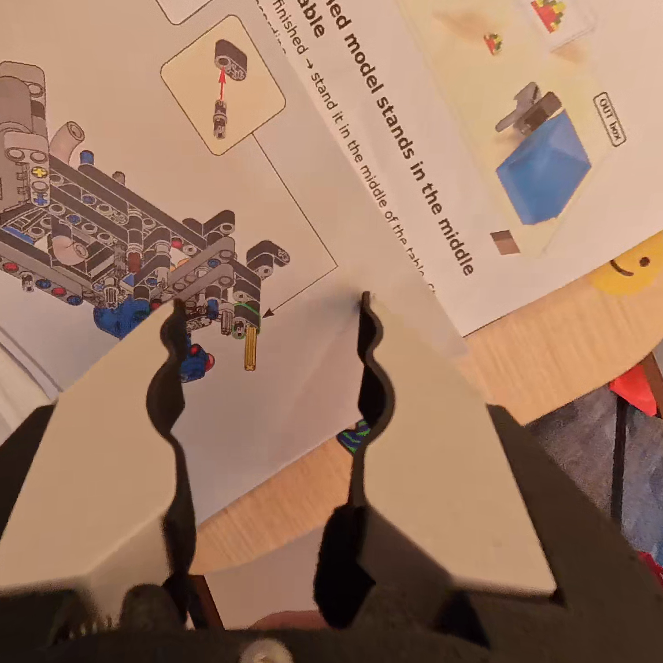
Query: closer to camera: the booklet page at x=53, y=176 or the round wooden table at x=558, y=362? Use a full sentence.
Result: Of the round wooden table at x=558, y=362 and the booklet page at x=53, y=176, the one nearer the lens is the booklet page.
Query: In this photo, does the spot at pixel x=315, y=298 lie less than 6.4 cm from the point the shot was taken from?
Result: Nope.
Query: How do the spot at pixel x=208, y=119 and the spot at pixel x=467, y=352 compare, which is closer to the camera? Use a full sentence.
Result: Of the spot at pixel x=208, y=119 and the spot at pixel x=467, y=352, the shallower in depth is the spot at pixel x=208, y=119.
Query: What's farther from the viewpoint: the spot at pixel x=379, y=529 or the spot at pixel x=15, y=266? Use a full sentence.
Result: From the camera's viewpoint, the farther of the spot at pixel x=379, y=529 and the spot at pixel x=15, y=266 is the spot at pixel x=15, y=266.
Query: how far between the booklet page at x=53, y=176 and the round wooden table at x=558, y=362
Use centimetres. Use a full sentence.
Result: The booklet page at x=53, y=176 and the round wooden table at x=558, y=362 are 16.6 cm apart.
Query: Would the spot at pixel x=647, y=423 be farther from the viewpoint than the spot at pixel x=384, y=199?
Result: Yep.
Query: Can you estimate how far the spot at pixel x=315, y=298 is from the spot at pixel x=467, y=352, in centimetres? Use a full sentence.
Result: The distance from the spot at pixel x=467, y=352 to the spot at pixel x=315, y=298 is 5.2 cm.
